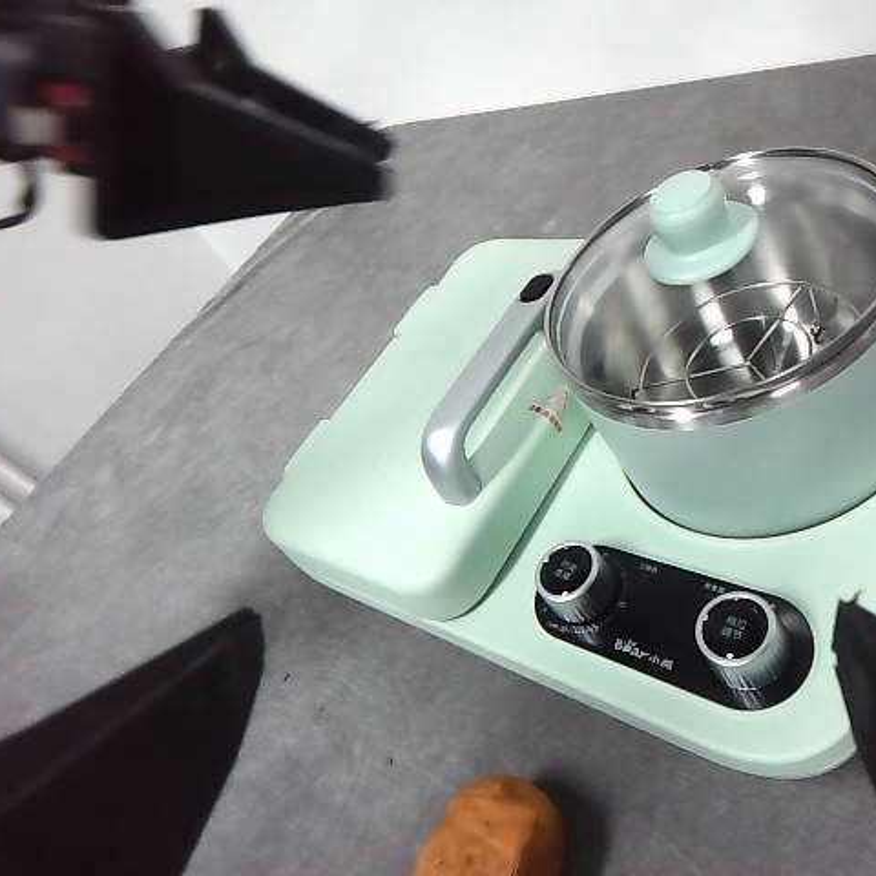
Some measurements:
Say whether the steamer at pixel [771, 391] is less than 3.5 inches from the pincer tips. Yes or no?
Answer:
No.
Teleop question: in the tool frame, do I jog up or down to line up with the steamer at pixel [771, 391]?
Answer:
down
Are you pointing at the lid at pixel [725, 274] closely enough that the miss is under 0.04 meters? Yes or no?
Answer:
No.
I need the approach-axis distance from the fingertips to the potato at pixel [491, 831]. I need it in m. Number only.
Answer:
0.156
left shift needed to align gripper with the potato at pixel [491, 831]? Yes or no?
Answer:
Yes.
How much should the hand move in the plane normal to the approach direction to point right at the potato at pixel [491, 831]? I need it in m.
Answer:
0.024 to the left, 0.205 down
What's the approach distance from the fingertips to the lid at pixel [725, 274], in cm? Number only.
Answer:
24.9
